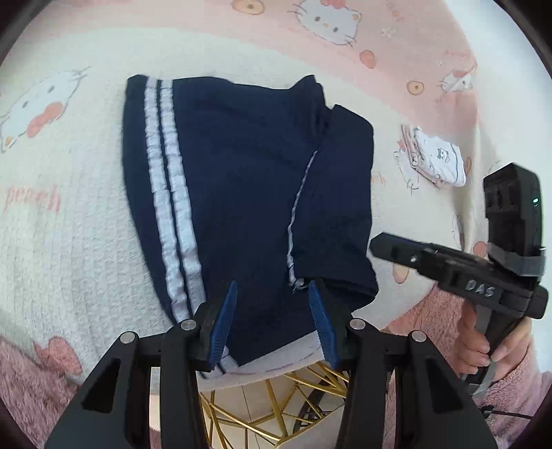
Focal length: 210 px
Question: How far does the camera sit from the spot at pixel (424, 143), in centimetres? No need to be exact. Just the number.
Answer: 39

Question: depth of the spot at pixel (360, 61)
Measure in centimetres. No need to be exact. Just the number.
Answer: 42

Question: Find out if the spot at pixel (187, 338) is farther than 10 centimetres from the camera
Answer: No.

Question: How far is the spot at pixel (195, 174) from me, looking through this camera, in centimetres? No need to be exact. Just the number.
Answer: 17

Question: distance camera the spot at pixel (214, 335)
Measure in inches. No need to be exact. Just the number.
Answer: 3

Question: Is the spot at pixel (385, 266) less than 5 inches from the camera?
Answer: No.

